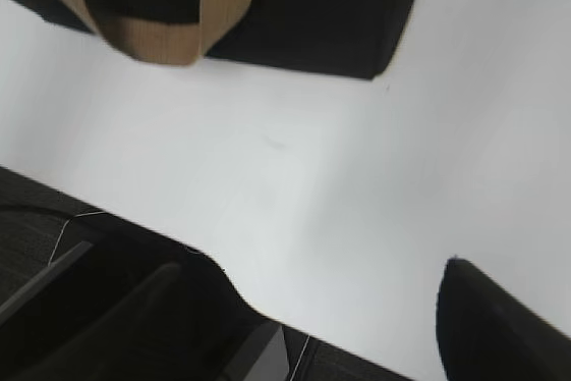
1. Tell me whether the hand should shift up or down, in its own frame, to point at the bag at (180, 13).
up
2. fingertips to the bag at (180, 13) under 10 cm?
no
